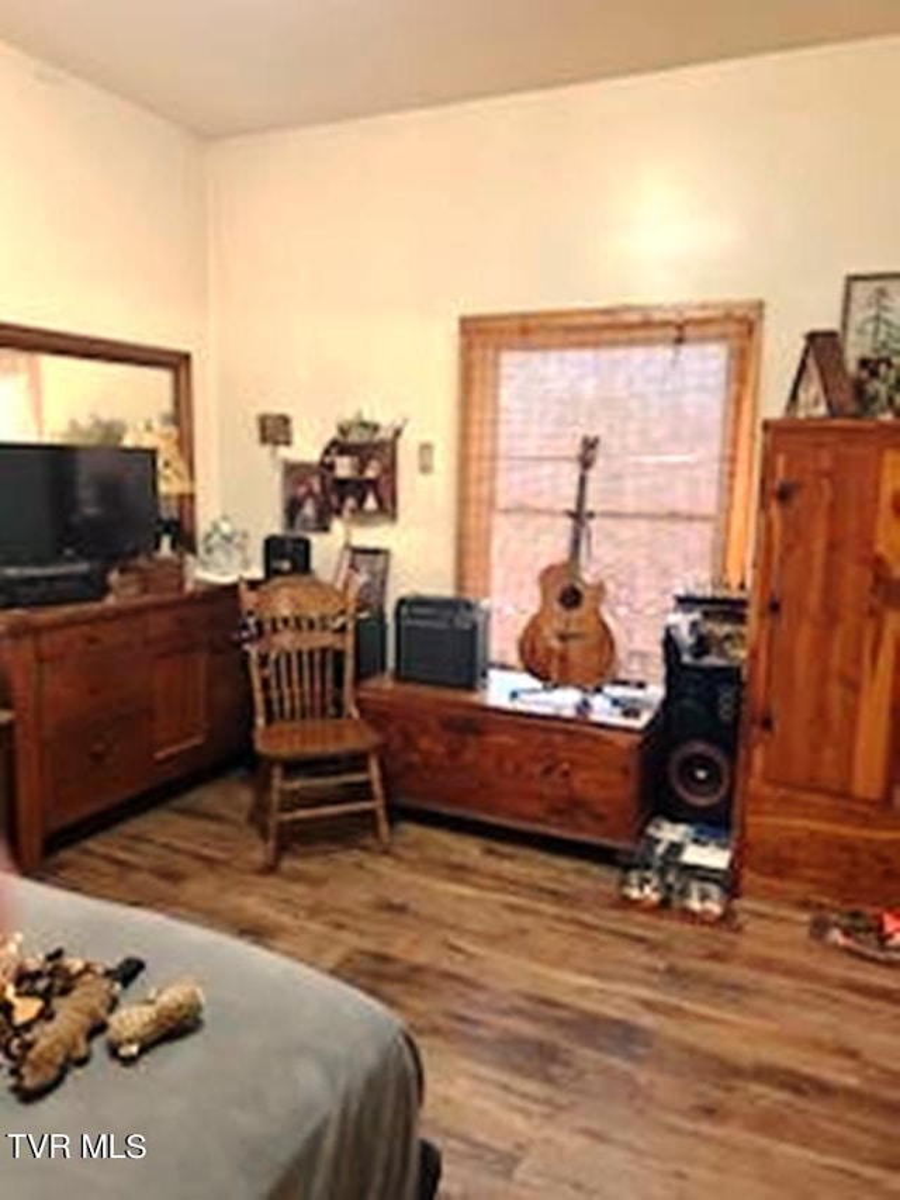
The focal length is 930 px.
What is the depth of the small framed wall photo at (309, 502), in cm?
407.4
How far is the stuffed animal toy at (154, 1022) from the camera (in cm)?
119.0
